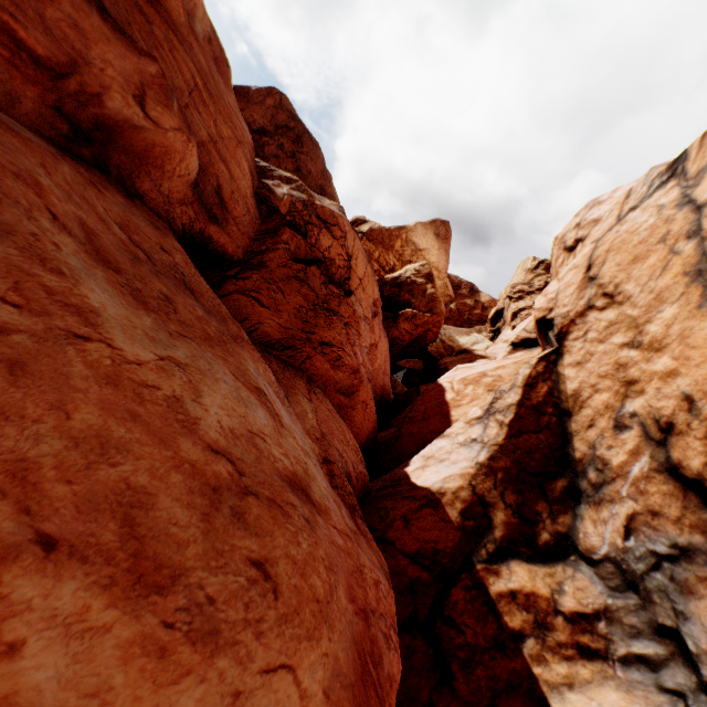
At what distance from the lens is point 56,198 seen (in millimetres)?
6668

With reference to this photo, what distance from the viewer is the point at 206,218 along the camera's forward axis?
14.5 metres

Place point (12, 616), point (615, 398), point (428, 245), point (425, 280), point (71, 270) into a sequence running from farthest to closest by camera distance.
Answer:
point (428, 245), point (425, 280), point (615, 398), point (71, 270), point (12, 616)

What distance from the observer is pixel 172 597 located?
392 cm

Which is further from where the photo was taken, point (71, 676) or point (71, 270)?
point (71, 270)

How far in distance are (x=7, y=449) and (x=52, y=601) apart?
1545 millimetres

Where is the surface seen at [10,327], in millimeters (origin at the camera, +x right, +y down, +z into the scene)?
(-4067, -308, 4191)

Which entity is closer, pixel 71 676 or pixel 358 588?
pixel 71 676

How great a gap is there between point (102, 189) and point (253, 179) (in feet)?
39.4

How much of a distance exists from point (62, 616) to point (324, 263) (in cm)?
1936

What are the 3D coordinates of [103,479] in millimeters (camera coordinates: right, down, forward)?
(-2881, 1456, 4070)

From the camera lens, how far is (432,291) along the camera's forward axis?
4156 cm

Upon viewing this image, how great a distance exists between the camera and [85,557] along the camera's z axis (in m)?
3.64

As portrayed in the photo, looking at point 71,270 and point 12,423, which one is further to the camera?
point 71,270

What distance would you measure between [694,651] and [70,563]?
12.1 m

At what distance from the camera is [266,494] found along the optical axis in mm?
5668

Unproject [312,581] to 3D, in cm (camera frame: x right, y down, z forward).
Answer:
(-60, 330, 511)

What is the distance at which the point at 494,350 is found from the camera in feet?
131

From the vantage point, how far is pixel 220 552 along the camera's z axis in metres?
4.46

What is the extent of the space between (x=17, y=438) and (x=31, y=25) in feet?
37.3

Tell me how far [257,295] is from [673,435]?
47.2 ft

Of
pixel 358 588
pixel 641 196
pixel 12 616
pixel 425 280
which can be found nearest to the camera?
pixel 12 616

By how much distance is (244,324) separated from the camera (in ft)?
46.4
